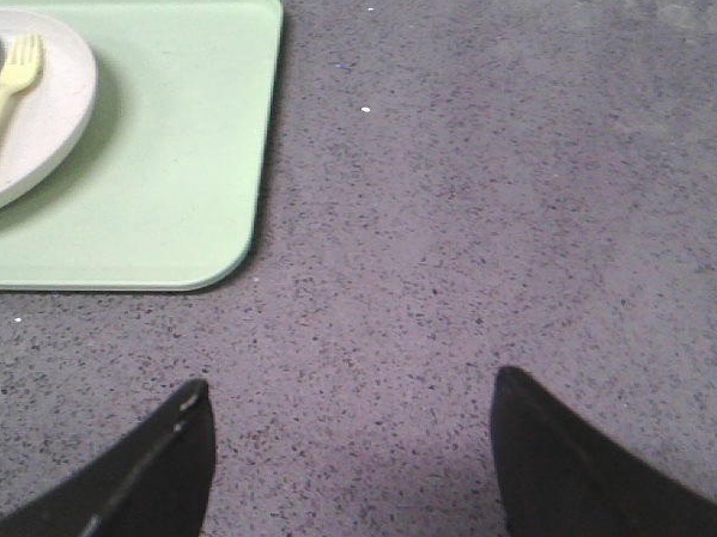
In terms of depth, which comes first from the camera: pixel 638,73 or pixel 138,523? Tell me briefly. Should be pixel 138,523.
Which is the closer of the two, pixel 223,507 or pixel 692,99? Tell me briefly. The closer one is pixel 223,507.
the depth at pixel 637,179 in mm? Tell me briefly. About 344 mm.
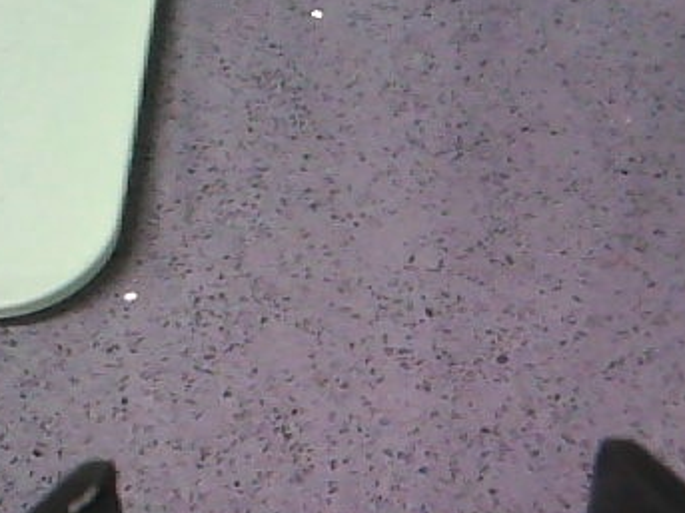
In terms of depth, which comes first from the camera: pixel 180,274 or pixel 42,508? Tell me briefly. Should be pixel 42,508.
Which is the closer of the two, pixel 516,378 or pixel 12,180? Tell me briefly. The closer one is pixel 516,378.
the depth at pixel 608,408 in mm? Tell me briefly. About 285 mm.
